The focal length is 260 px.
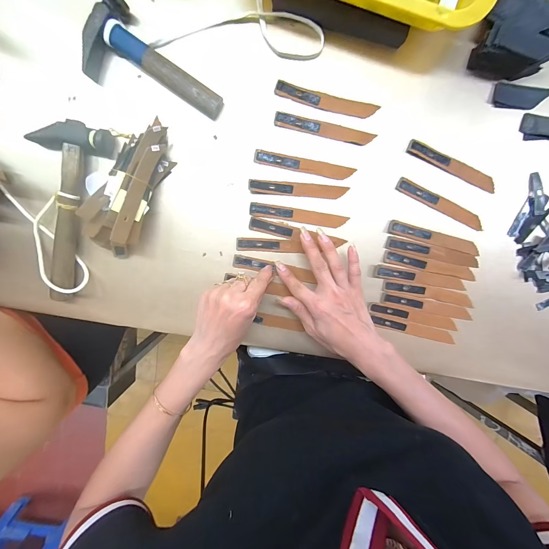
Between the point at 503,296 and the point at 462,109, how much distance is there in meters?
0.247

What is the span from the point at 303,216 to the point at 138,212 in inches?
7.85

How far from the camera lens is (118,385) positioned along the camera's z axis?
725 millimetres

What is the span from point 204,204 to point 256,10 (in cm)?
22.4

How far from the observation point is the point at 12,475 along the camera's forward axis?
47.66 inches

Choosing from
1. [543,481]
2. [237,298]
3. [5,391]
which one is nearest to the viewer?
[237,298]

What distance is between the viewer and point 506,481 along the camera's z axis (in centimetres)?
26.9

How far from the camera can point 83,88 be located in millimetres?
310

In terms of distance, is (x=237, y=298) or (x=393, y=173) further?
(x=393, y=173)

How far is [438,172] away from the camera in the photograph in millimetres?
327

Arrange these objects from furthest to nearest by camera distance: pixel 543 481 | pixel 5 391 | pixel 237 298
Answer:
pixel 543 481 > pixel 5 391 > pixel 237 298

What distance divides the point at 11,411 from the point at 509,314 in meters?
0.645

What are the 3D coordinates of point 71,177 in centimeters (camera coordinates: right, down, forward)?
(-24.3, -11.6, 31.1)

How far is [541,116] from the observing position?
31.5cm

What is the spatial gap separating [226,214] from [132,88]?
7.14 inches

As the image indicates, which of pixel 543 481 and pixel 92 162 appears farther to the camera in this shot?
pixel 543 481

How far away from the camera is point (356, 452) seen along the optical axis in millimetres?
209

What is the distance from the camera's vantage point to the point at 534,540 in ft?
0.584

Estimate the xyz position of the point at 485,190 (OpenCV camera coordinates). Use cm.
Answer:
(26.8, -10.7, 33.0)

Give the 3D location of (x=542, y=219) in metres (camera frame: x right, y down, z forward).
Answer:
(0.339, -0.070, 0.329)

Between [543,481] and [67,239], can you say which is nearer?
[67,239]

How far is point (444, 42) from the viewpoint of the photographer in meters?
0.303

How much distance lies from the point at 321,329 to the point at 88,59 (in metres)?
0.401
